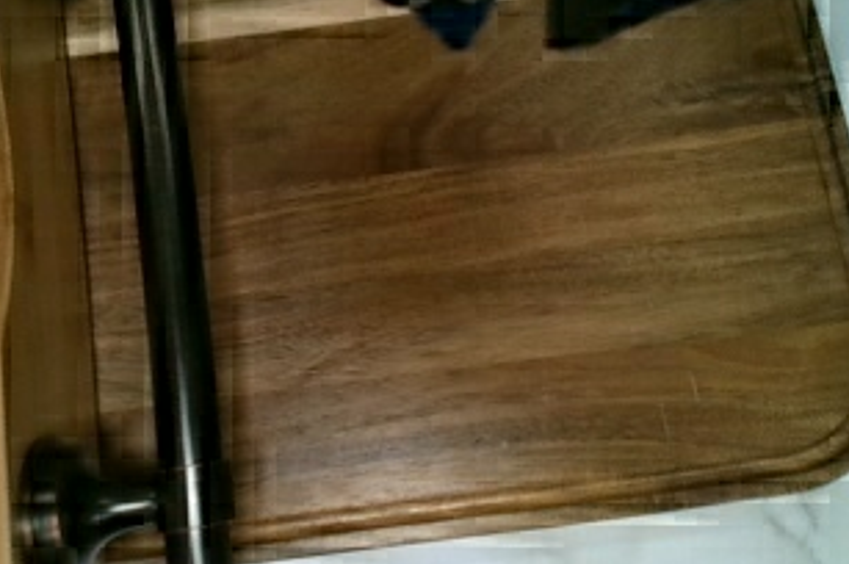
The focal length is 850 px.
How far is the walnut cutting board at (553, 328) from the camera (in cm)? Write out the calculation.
Actual size: about 22.1 cm
Opposite edges: (515, 4), (576, 518)
Apparent size = sqrt((576 - 515)^2 + (518 - 4)^2) = 518 px
Depth = focal length * actual size / apparent size = 850 * 22.1 / 518 = 36.3 cm
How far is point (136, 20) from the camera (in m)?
0.31
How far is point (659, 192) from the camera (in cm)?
36.1
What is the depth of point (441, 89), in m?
0.38
